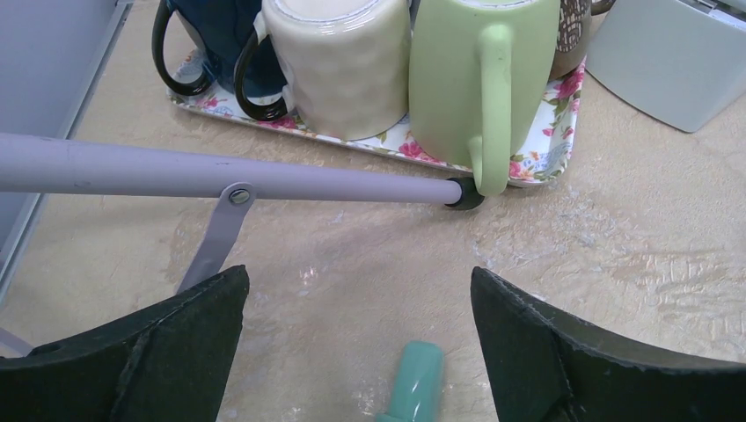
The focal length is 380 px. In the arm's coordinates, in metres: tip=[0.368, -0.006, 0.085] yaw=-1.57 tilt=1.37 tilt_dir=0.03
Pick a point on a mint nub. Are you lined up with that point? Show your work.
Mint nub: pixel (414, 380)
Going straight down, the gripper lands at: (379, 321)
Gap right in the picture ~ 0.018 m
Gap up in the picture ~ -0.032 m
Picture right, in the arm's axes = (cos(yaw), sin(yaw)) = (cos(-1.57), sin(-1.57)) = (0.001, -1.000)
Picture up, in the arm's axes = (-sin(yaw), cos(yaw)) = (1.000, 0.001)
Move = gap right * picture right + gap up * picture up = 0.018 * (0.001, -1.000) + (-0.032) * (1.000, 0.001) = (-0.032, -0.018) m
Target = tip + move = (0.368, -0.006) + (-0.032, -0.018) = (0.336, -0.024) m
Distance to move = sqrt((-0.032)**2 + (-0.018)**2) = 0.037 m
Lined up (within 0.02 m)? 0.037 >= 0.02, so no
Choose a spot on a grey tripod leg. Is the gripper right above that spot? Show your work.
Grey tripod leg: pixel (220, 176)
Going straight down, the gripper lands at: (379, 321)
Gap right in the picture ~ -0.033 m
Gap up in the picture ~ 0.012 m
Picture right, in the arm's axes = (cos(yaw), sin(yaw)) = (cos(-1.57), sin(-1.57)) = (0.001, -1.000)
Picture up, in the arm's axes = (-sin(yaw), cos(yaw)) = (1.000, 0.001)
Move = gap right * picture right + gap up * picture up = -0.033 * (0.001, -1.000) + 0.012 * (1.000, 0.001) = (0.012, 0.033) m
Target = tip + move = (0.368, -0.006) + (0.012, 0.033) = (0.380, 0.027) m
Distance to move = sqrt(0.012**2 + 0.033**2) = 0.035 m
Lined up (within 0.02 m)? 0.035 >= 0.02, so no
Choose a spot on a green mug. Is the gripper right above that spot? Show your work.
Green mug: pixel (480, 79)
Going straight down, the gripper lands at: (379, 321)
Gap right in the picture ~ 0.058 m
Gap up in the picture ~ 0.094 m
Picture right, in the arm's axes = (cos(yaw), sin(yaw)) = (cos(-1.57), sin(-1.57)) = (0.001, -1.000)
Picture up, in the arm's axes = (-sin(yaw), cos(yaw)) = (1.000, 0.001)
Move = gap right * picture right + gap up * picture up = 0.058 * (0.001, -1.000) + 0.094 * (1.000, 0.001) = (0.094, -0.058) m
Target = tip + move = (0.368, -0.006) + (0.094, -0.058) = (0.462, -0.064) m
Distance to move = sqrt(0.094**2 + (-0.058)**2) = 0.110 m
Lined up (within 0.02 m)? 0.110 >= 0.02, so no
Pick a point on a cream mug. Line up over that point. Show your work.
Cream mug: pixel (344, 69)
Going straight down, the gripper lands at: (379, 321)
Gap right in the picture ~ -0.012 m
Gap up in the picture ~ 0.121 m
Picture right, in the arm's axes = (cos(yaw), sin(yaw)) = (cos(-1.57), sin(-1.57)) = (0.001, -1.000)
Picture up, in the arm's axes = (-sin(yaw), cos(yaw)) = (1.000, 0.001)
Move = gap right * picture right + gap up * picture up = -0.012 * (0.001, -1.000) + 0.121 * (1.000, 0.001) = (0.121, 0.012) m
Target = tip + move = (0.368, -0.006) + (0.121, 0.012) = (0.489, 0.006) m
Distance to move = sqrt(0.121**2 + 0.012**2) = 0.122 m
Lined up already (within 0.02 m)? 0.122 >= 0.02, so no
